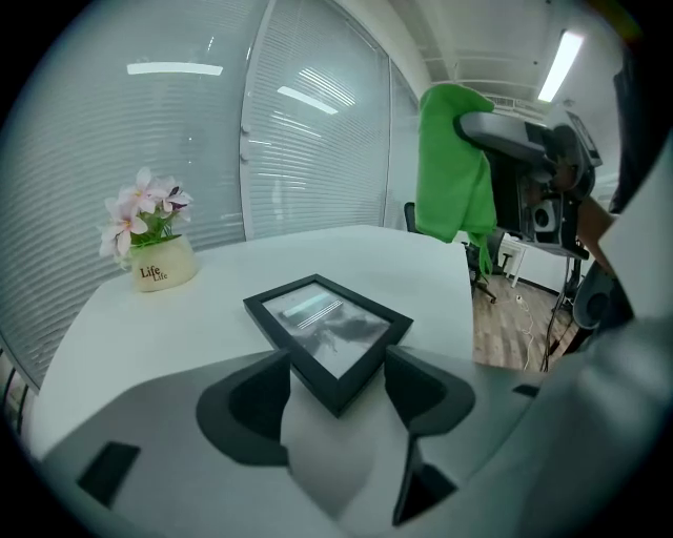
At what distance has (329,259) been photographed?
33.9 centimetres

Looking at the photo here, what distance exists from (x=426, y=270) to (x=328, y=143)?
689 mm

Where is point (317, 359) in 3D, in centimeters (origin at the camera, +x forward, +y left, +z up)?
(11.0, 1.5, -6.8)

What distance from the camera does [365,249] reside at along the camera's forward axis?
417 millimetres

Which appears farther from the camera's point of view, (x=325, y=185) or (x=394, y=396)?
(x=325, y=185)

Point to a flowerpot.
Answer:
(163, 263)

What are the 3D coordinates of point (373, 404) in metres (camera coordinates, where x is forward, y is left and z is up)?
(0.084, -0.024, -0.089)

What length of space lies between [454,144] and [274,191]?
1.863 feet

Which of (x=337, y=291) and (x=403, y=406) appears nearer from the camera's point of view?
(x=403, y=406)

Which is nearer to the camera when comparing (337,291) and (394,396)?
(394,396)

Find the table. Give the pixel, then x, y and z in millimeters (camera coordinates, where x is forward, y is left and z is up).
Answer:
[421, 263], at (337, -191, 14)

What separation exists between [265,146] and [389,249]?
1.749 feet

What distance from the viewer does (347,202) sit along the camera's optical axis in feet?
2.699

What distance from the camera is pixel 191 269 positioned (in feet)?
0.750

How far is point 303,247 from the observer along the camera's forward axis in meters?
0.421

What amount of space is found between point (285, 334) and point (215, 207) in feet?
1.605

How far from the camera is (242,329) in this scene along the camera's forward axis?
0.457 ft

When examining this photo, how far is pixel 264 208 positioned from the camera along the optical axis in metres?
0.511

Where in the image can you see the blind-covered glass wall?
(305, 137)

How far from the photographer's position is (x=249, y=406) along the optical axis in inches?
2.36
